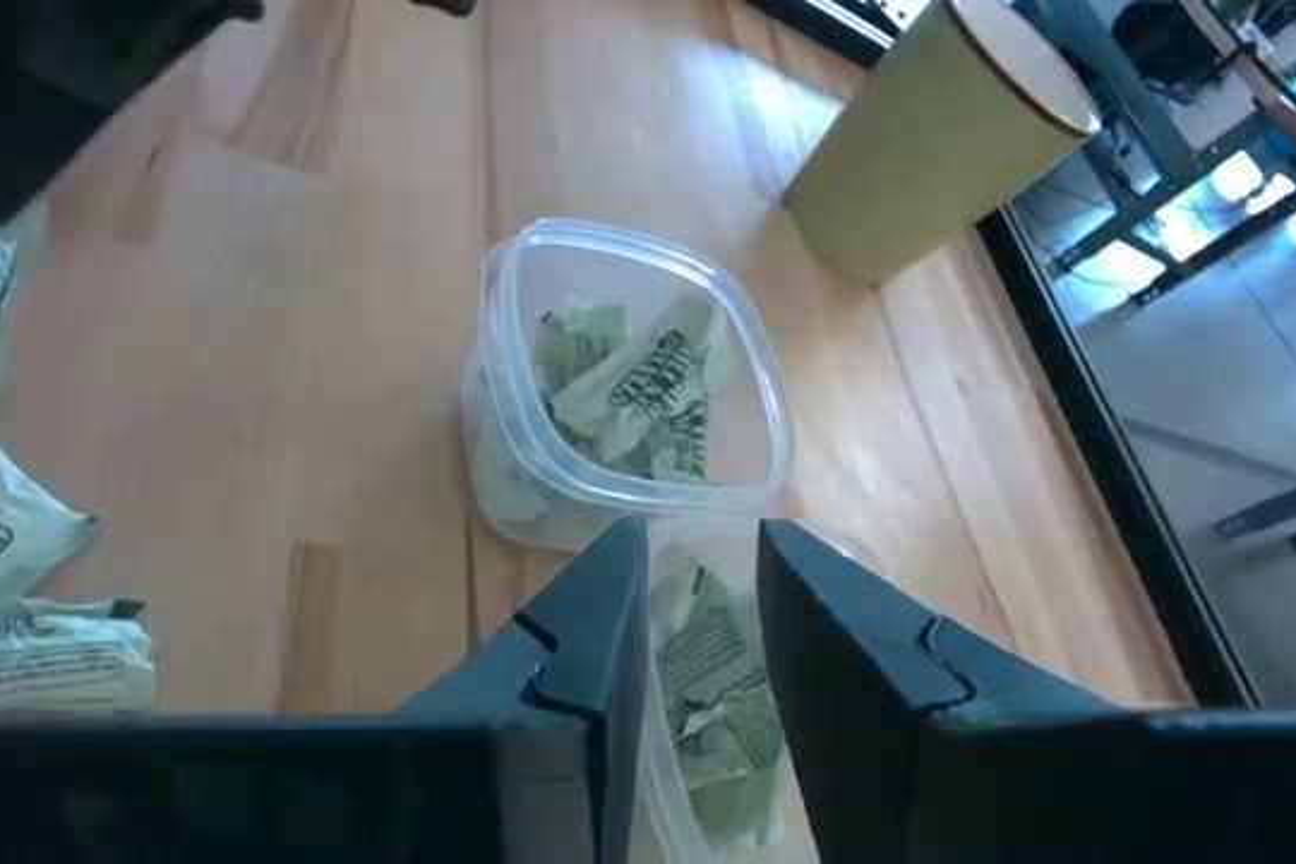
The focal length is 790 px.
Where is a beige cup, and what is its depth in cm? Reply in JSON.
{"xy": [968, 116], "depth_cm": 32.5}
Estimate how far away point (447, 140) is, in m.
0.29
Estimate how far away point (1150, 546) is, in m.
0.40
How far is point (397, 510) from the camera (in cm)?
20.7
